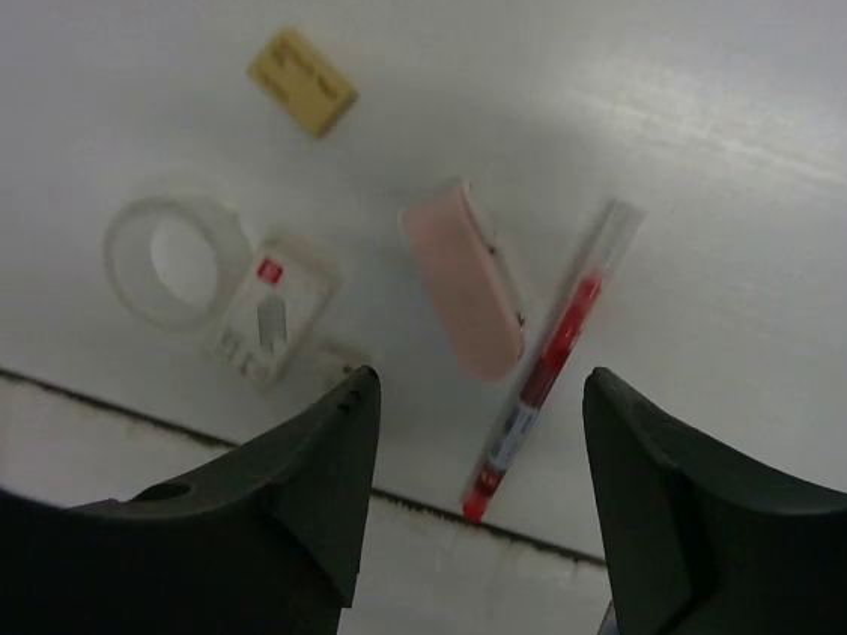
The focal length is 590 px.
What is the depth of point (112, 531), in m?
0.04
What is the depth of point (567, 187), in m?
0.21
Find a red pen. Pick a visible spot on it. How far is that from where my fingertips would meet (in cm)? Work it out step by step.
Where the fingertips would meet: pixel (480, 380), depth ≈ 14.9 cm
Red pen: pixel (623, 218), depth ≈ 20.9 cm
Ahead = object depth - fingertip depth = 20.9 - 14.9 = 6.0 cm
Right of the fingertips ≈ 5.0 cm
Down from the fingertips ≈ -4.7 cm
Total distance = sqrt(ahead^2 + right^2 + down^2) = sqrt(6.0^2 + 5.0^2 + (-4.7)^2) = 9.1 cm
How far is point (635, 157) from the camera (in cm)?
20.4
